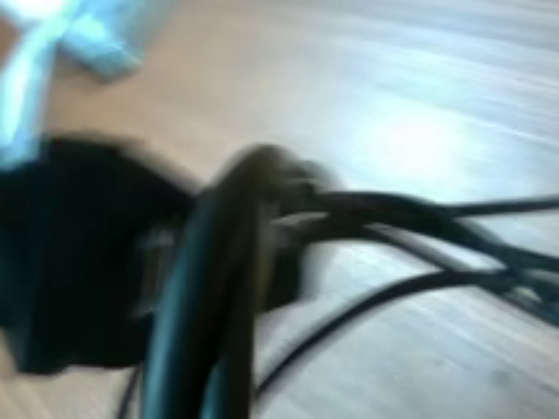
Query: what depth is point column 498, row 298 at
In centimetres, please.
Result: I'd say 43.1 centimetres.
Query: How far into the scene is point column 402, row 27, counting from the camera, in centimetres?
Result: Maybe 51.5 centimetres.
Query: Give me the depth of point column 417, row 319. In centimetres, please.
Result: Approximately 45.3 centimetres.
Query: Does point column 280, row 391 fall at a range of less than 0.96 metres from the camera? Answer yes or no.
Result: yes
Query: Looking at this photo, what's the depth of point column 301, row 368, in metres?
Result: Roughly 0.482 metres from the viewpoint.
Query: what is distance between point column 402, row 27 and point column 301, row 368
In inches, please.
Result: Around 8.3 inches, point to point.
